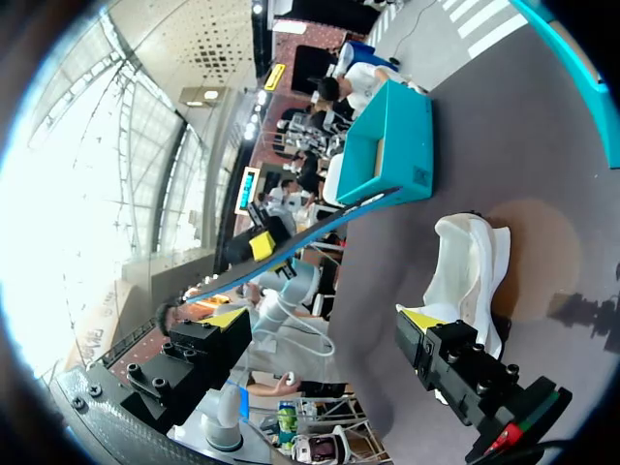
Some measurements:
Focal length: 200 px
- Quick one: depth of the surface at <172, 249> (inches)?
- Estimated at 201.1in.
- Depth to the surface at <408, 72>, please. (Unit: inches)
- It's about 72.2in away.
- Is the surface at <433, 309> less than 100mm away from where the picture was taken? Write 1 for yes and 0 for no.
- 0
